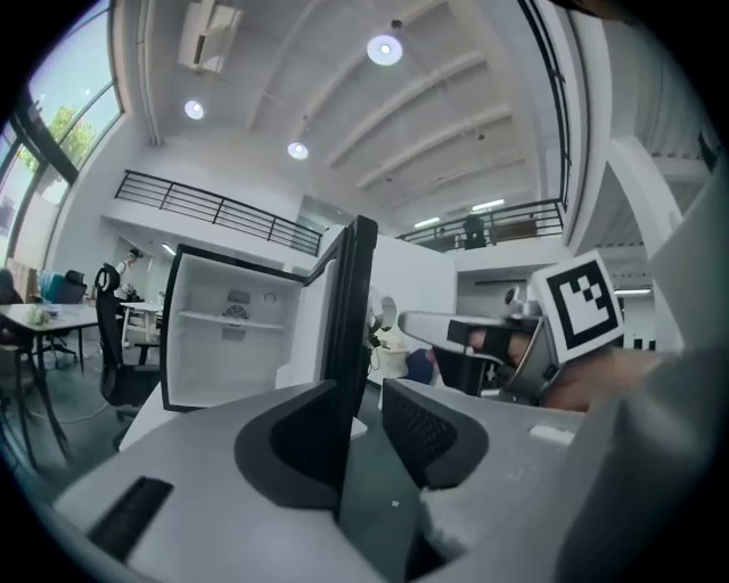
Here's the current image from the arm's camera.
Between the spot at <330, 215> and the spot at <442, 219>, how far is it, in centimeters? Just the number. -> 399
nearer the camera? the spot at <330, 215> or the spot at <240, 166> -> spot at <240, 166>
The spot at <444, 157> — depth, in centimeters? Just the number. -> 389
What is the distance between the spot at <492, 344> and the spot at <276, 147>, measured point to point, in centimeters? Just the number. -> 640
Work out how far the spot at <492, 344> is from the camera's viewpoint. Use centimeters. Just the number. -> 12
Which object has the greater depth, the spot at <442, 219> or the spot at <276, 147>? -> spot at <442, 219>
